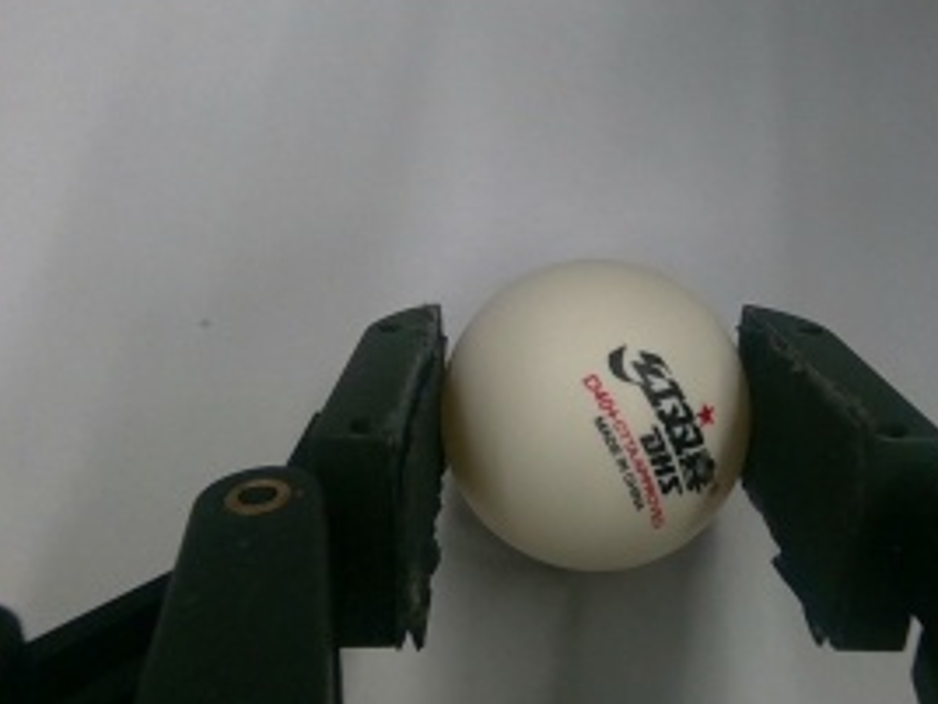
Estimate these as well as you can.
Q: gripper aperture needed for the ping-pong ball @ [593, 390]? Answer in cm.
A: 3.2 cm
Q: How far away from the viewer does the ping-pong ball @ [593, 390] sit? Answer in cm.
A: Depth: 7.2 cm.
